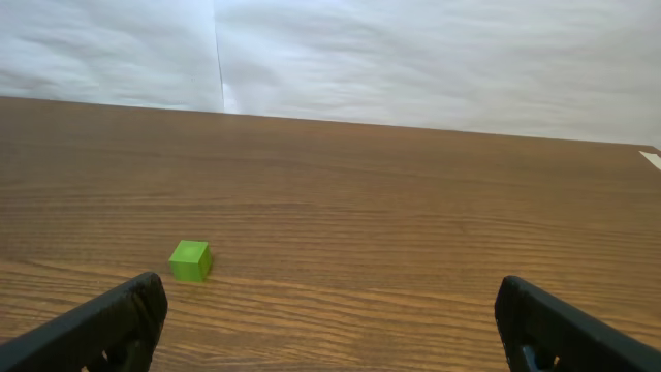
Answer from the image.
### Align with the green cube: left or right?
left

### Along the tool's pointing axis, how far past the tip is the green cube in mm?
164

